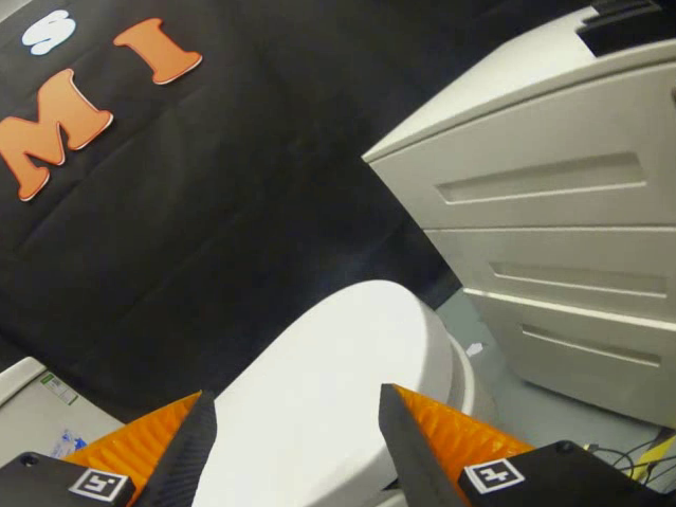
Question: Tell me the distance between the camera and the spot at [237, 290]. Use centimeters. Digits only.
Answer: 101.2

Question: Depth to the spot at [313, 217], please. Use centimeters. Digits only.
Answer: 105.5

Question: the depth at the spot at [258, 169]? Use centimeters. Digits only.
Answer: 97.8

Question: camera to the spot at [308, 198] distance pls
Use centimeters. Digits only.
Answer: 104.0

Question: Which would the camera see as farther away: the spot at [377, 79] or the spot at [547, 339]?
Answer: spot at [377, 79]

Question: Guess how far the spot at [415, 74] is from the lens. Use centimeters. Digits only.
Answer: 103.6

